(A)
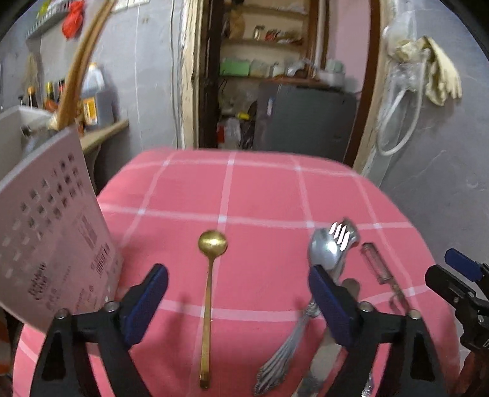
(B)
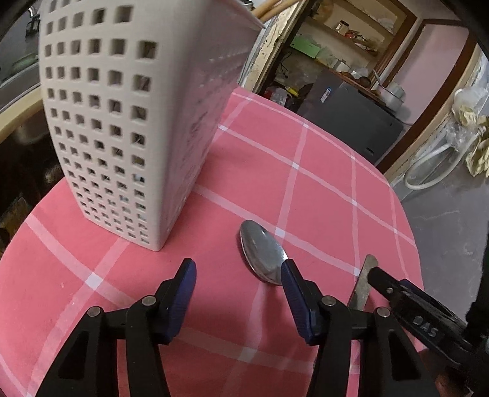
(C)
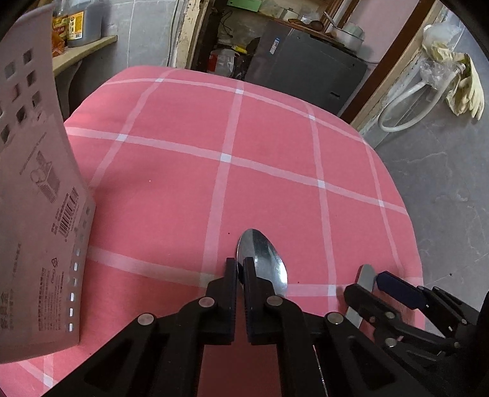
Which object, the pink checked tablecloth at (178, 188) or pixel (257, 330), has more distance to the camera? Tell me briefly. The pink checked tablecloth at (178, 188), by depth.
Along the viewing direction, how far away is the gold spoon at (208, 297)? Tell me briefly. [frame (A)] Around 0.143 m.
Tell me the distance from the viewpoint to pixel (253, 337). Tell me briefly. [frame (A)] 0.118 m.
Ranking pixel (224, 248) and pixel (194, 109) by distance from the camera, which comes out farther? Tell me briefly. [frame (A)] Pixel (194, 109) is further away.
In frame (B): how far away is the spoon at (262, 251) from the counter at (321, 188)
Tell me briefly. Best guess: 0.136 m.
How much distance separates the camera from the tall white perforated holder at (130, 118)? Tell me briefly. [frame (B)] Maybe 0.046 m.
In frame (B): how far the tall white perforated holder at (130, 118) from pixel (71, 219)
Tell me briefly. About 0.109 m.
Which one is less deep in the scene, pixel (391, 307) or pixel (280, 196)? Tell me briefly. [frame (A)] Going with pixel (391, 307).
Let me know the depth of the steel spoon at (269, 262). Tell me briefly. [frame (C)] 0.122 m, roughly.
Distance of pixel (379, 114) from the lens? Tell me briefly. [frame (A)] Close to 0.562 m.
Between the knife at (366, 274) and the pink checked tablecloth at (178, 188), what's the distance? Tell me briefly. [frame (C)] My estimate is 0.178 m.
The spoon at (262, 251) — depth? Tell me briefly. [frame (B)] 0.132 m, roughly.
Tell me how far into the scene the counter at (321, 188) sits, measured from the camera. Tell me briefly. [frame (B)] Somewhere near 0.228 m.
